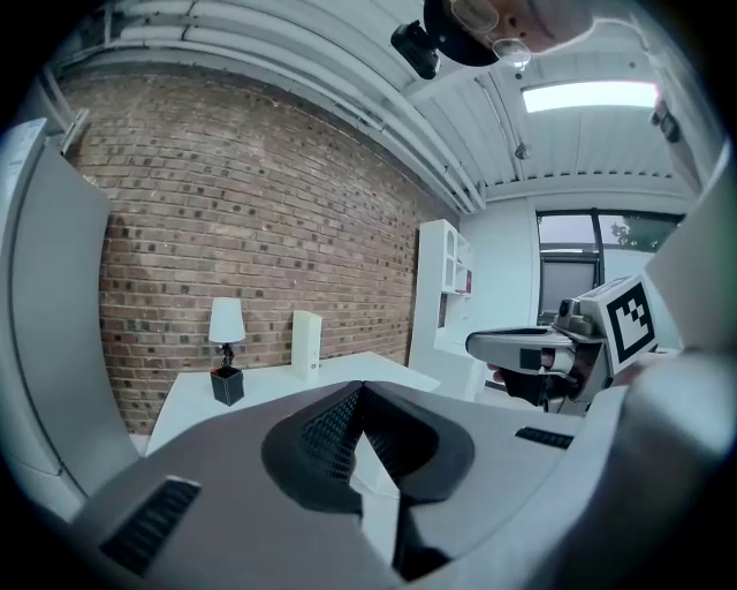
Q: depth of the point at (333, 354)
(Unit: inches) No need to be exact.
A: 44 inches
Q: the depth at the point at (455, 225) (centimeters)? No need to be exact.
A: 234 centimeters
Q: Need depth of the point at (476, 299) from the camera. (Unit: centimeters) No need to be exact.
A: 220 centimeters
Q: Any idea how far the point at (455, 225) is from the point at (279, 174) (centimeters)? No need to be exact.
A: 241 centimeters
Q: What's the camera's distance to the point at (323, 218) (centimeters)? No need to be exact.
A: 100 centimeters
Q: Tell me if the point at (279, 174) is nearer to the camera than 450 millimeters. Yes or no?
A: No
